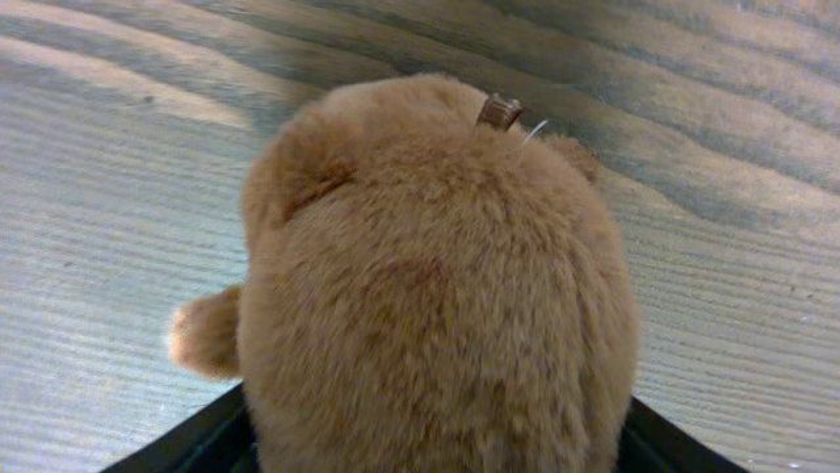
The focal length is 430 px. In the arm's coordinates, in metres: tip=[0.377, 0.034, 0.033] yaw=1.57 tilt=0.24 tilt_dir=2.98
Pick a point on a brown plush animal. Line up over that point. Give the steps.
Brown plush animal: at (424, 329)
Where the gripper would land: (415, 310)
Error right in the image ~ 0.000 m
Error up in the image ~ 0.027 m, after correcting for the viewing angle (in raw pixels, the point is below the landing spot)
Image right, in the arm's axes = (cos(yaw), sin(yaw)) = (cos(1.57), sin(1.57)) = (0.001, 1.000)
Image up, in the arm's axes = (-sin(yaw), cos(yaw)) = (-1.000, 0.001)
Move = error right * image right + error up * image up = 0.000 * (0.001, 1.000) + 0.027 * (-1.000, 0.001) = (-0.027, 0.000) m
New position = tip + move = (0.377, 0.034) + (-0.027, 0.000) = (0.350, 0.034) m
Length of the move = sqrt((-0.027)**2 + 0.000**2) = 0.027 m
Lined up already (within 0.02 m)? 0.027 >= 0.02, so no
